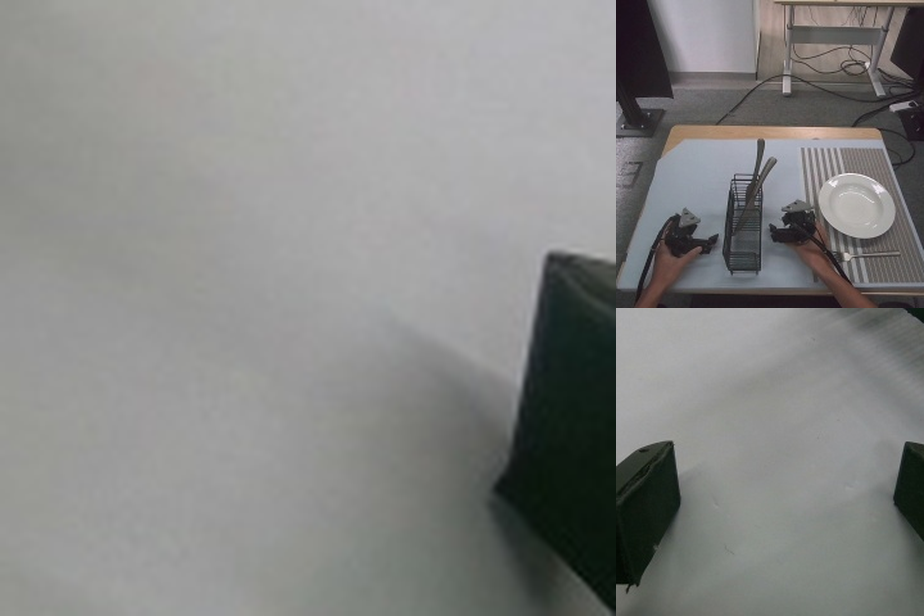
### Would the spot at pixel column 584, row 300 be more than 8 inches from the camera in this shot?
no

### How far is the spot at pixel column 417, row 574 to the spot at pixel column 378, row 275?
1.2 inches

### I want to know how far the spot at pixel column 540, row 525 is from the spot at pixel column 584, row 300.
1.0 inches

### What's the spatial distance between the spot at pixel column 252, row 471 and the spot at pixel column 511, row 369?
1.2 inches

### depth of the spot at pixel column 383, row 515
4.3 inches

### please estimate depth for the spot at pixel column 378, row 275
4.7 inches

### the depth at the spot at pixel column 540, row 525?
4.1 inches

